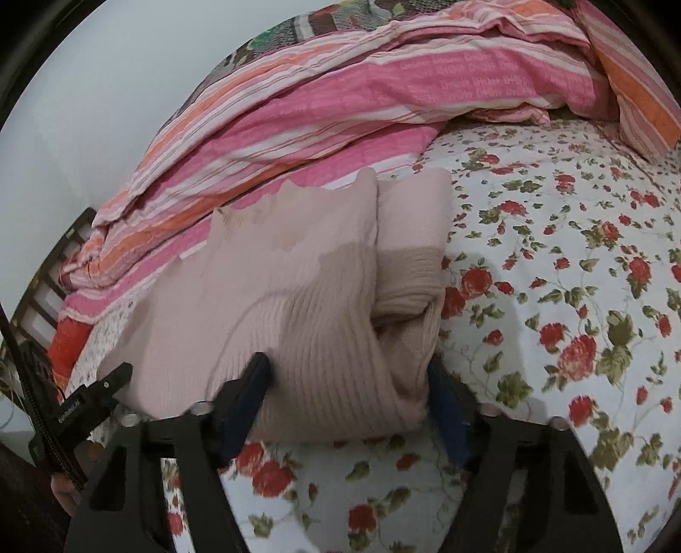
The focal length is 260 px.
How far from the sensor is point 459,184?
0.663 ft

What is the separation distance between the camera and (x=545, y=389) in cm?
7.9

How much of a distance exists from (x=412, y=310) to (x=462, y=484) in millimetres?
81

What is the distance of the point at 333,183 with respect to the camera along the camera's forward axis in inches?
11.41

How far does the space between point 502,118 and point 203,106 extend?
0.436 meters

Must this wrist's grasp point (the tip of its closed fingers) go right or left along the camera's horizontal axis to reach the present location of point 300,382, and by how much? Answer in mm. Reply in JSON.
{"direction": "left", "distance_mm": 19}

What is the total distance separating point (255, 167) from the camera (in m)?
0.333

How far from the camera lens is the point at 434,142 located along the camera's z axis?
0.282 meters

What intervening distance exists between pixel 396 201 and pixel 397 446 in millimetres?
154

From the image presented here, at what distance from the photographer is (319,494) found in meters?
0.090

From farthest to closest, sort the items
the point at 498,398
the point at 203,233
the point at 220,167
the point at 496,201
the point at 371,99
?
1. the point at 203,233
2. the point at 220,167
3. the point at 371,99
4. the point at 496,201
5. the point at 498,398

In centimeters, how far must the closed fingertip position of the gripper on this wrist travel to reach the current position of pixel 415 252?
6.9

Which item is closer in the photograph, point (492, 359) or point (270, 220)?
point (492, 359)

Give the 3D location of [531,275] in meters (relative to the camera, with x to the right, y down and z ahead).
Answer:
(0.102, -0.008, 0.117)

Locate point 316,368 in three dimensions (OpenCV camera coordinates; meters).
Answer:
(-0.011, 0.031, 0.099)

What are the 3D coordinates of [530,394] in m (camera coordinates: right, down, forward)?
(0.075, 0.043, 0.081)

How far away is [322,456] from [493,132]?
1.210 ft

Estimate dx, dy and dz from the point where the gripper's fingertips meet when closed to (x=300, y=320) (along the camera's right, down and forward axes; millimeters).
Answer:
(-23, -22, -5)

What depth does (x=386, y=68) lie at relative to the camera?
0.724 feet

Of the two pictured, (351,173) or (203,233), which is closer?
(351,173)

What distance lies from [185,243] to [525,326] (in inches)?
19.22

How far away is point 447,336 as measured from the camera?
119mm

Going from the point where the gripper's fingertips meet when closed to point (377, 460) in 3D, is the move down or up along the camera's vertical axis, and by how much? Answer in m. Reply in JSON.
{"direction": "down", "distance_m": 0.035}

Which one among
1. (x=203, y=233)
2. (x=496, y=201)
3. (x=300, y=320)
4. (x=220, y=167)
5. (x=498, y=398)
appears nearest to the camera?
(x=498, y=398)

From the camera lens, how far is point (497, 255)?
0.138 metres

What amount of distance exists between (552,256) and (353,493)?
16.1 cm
